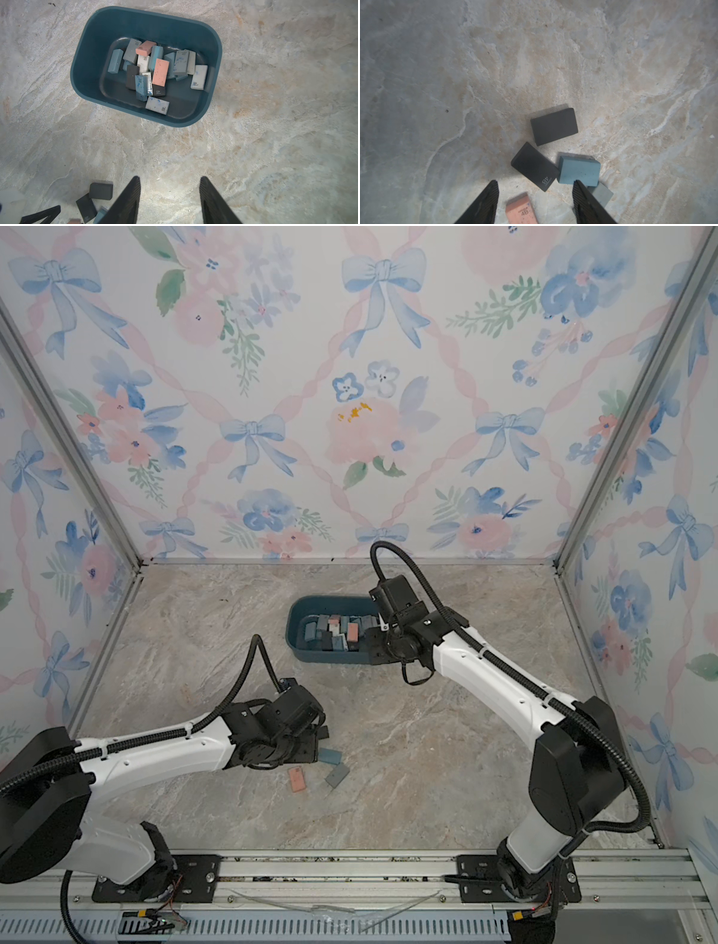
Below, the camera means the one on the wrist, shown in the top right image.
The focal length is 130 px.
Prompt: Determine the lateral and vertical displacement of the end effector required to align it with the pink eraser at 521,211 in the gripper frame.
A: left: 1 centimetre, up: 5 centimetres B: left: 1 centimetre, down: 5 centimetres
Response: B

